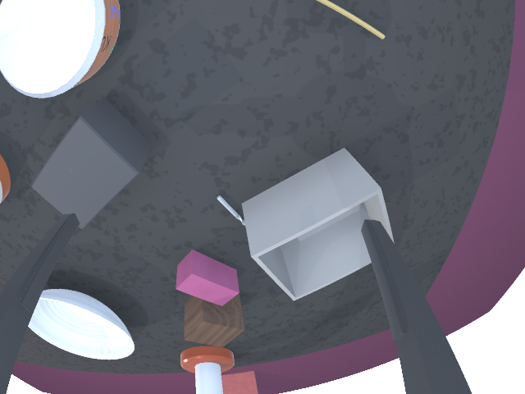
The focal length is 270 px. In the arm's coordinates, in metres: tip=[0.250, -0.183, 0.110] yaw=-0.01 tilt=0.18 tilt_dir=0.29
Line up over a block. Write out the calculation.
Block: at (93, 162)
Where the gripper would land: (208, 117)
Error right in the picture ≈ -0.072 m
Error up in the picture ≈ -0.006 m
Picture right, in the arm's axes = (cos(yaw), sin(yaw)) = (cos(-0.01), sin(-0.01)) = (1.000, -0.010)
Picture up, in the arm's axes = (-sin(yaw), cos(yaw)) = (0.010, 1.000)
Move = error right × picture right + error up × picture up = -0.072 × (1.000, -0.010) + (-0.006) × (0.010, 1.000) = (-0.072, -0.005) m
Goal = tip + move = (0.250, -0.183) + (-0.072, -0.005) = (0.178, -0.188) m
Length of the move = √((-0.072)² + (-0.005)²) = 0.072 m
Lined up to begin with (within 0.02 m)? 0.072 ≥ 0.02, so no
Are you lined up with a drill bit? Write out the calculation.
Drill bit: at (230, 208)
Where the gripper would land: (208, 117)
Error right in the picture ≈ 0.012 m
Error up in the picture ≈ -0.079 m
Picture right, in the arm's axes = (cos(yaw), sin(yaw)) = (cos(-0.01), sin(-0.01)) = (1.000, -0.010)
Picture up, in the arm's axes = (-sin(yaw), cos(yaw)) = (0.010, 1.000)
Move = error right × picture right + error up × picture up = 0.012 × (1.000, -0.010) + (-0.079) × (0.010, 1.000) = (0.011, -0.079) m
Goal = tip + move = (0.250, -0.183) + (0.011, -0.079) = (0.261, -0.262) m
Length of the move = √(0.011² + (-0.079)²) = 0.080 m
Lined up (within 0.02 m)? 0.080 ≥ 0.02, so no
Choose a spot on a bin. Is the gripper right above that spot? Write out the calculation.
Bin: at (308, 211)
Where the gripper would land: (208, 117)
Error right in the picture ≈ 0.063 m
Error up in the picture ≈ -0.054 m
Picture right, in the arm's axes = (cos(yaw), sin(yaw)) = (cos(-0.01), sin(-0.01)) = (1.000, -0.010)
Picture up, in the arm's axes = (-sin(yaw), cos(yaw)) = (0.010, 1.000)
Move = error right × picture right + error up × picture up = 0.063 × (1.000, -0.010) + (-0.054) × (0.010, 1.000) = (0.062, -0.055) m
Goal = tip + move = (0.250, -0.183) + (0.062, -0.055) = (0.312, -0.238) m
Length of the move = √(0.062² + (-0.055)²) = 0.083 m
Lined up (within 0.02 m)? 0.083 ≥ 0.02, so no
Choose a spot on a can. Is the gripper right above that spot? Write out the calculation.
Can: at (55, 43)
Where the gripper would land: (208, 117)
Error right in the picture ≈ -0.084 m
Error up in the picture ≈ 0.068 m
Picture right, in the arm's axes = (cos(yaw), sin(yaw)) = (cos(-0.01), sin(-0.01)) = (1.000, -0.010)
Picture up, in the arm's axes = (-sin(yaw), cos(yaw)) = (0.010, 1.000)
Move = error right × picture right + error up × picture up = -0.084 × (1.000, -0.010) + 0.068 × (0.010, 1.000) = (-0.083, 0.069) m
Goal = tip + move = (0.250, -0.183) + (-0.083, 0.069) = (0.167, -0.114) m
Length of the move = √((-0.083)² + 0.069²) = 0.108 m
Lined up (within 0.02 m)? 0.108 ≥ 0.02, so no
